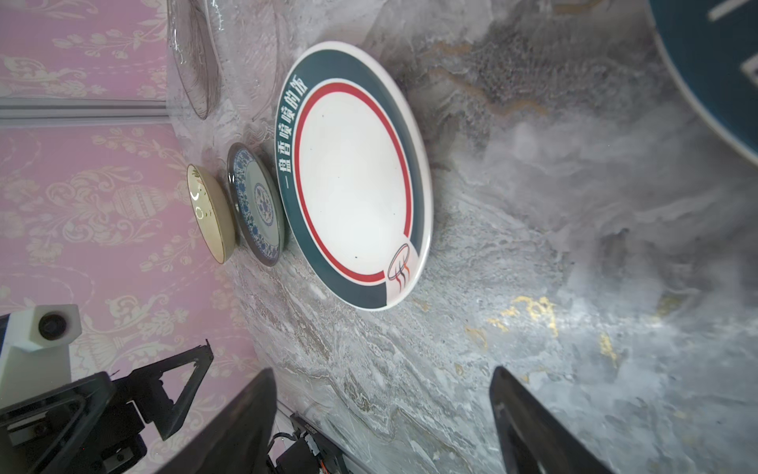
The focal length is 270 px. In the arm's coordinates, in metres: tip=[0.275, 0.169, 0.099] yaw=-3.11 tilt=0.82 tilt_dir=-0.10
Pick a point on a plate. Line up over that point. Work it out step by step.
Plate: at (353, 175)
Going straight down, the gripper lands at: (490, 285)
Gap right in the picture ≈ -0.110 m
Gap up in the picture ≈ 0.045 m
Picture right, in the arm's axes = (cos(yaw), sin(yaw)) = (cos(-3.11), sin(-3.11)) = (-1.000, -0.032)
Picture up, in the arm's axes = (-sin(yaw), cos(yaw)) = (0.032, -1.000)
Move = gap right × picture right + gap up × picture up = -0.110 × (-1.000, -0.032) + 0.045 × (0.032, -1.000) = (0.111, -0.041) m
New position = tip + move = (0.275, 0.169) + (0.111, -0.041) = (0.386, 0.128) m
Length of the move = √(0.111² + (-0.041)²) = 0.118 m
Lined up before the move (within 0.02 m)? 0.118 ≥ 0.02, so no
